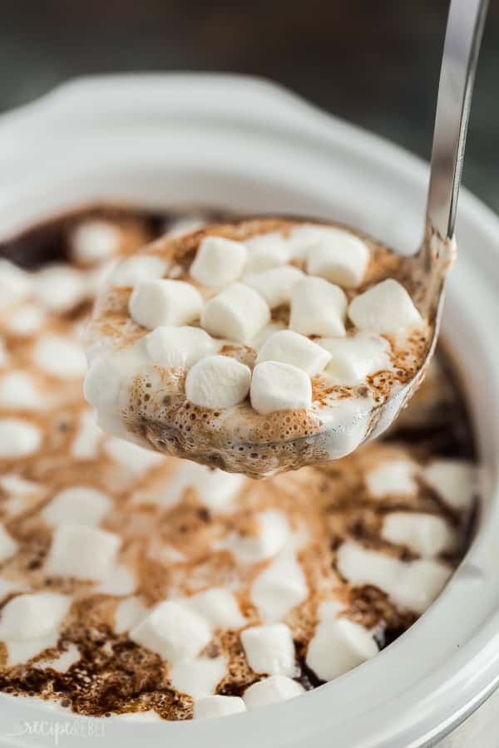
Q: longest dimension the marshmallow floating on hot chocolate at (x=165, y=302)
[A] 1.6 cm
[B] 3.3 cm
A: [A]
